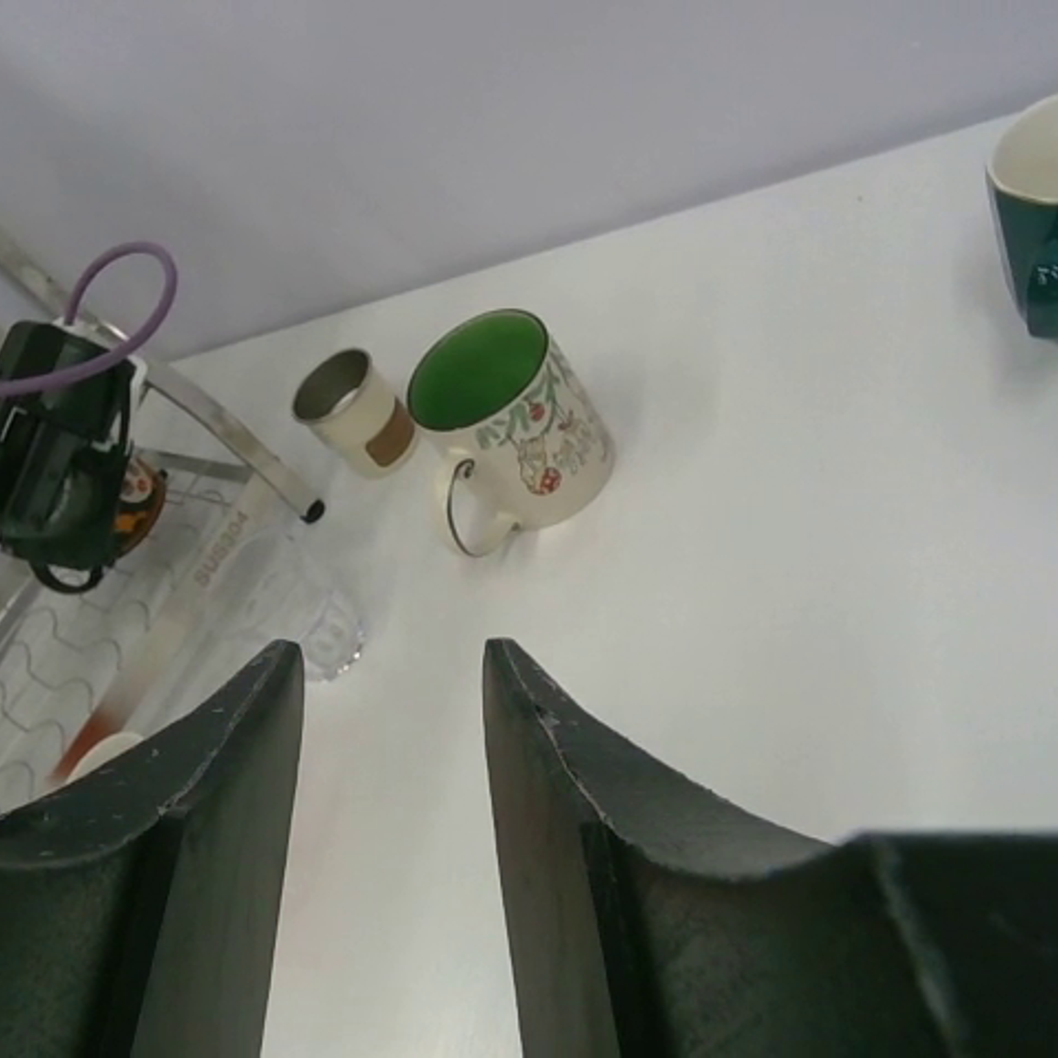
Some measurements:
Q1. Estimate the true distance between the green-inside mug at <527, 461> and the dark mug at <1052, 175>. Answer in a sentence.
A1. The distance of the green-inside mug at <527, 461> from the dark mug at <1052, 175> is about 29.8 centimetres.

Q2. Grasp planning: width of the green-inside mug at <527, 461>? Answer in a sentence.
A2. The estimated width of the green-inside mug at <527, 461> is 9.7 centimetres.

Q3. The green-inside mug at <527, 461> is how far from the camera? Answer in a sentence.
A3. The image puts the green-inside mug at <527, 461> at a depth of 53.5 centimetres.

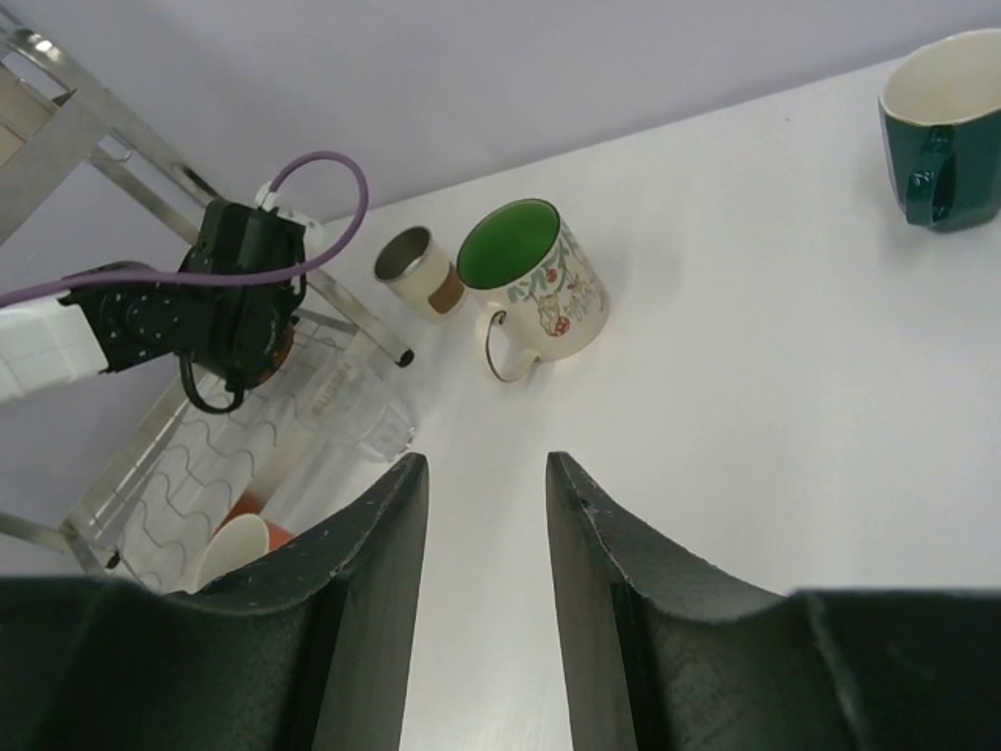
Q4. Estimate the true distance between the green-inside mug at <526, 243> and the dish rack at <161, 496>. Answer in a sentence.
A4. The distance of the green-inside mug at <526, 243> from the dish rack at <161, 496> is about 50.4 centimetres.

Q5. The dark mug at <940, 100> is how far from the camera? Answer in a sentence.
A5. The image puts the dark mug at <940, 100> at a depth of 39.4 centimetres.

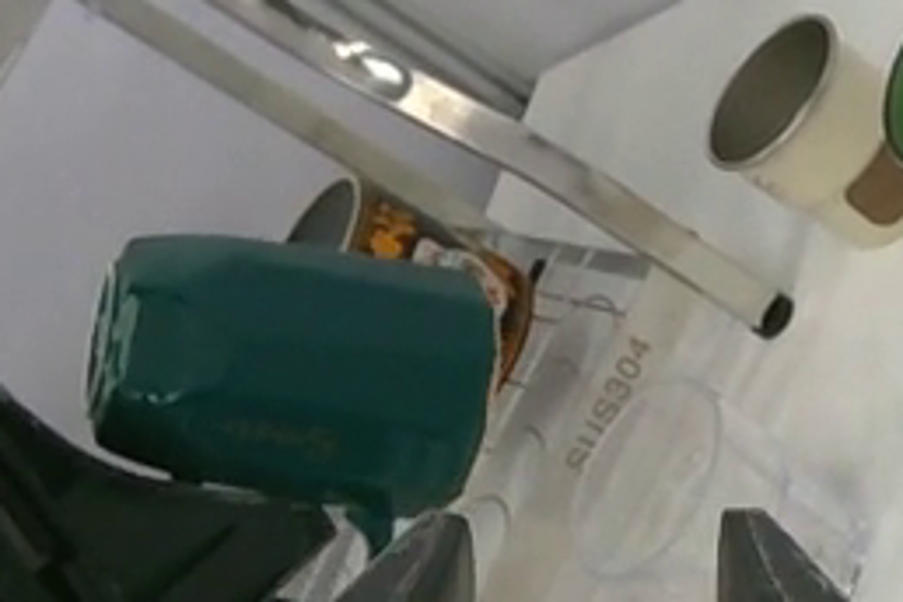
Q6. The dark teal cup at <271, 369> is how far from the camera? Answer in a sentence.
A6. The image puts the dark teal cup at <271, 369> at a depth of 40.9 centimetres.

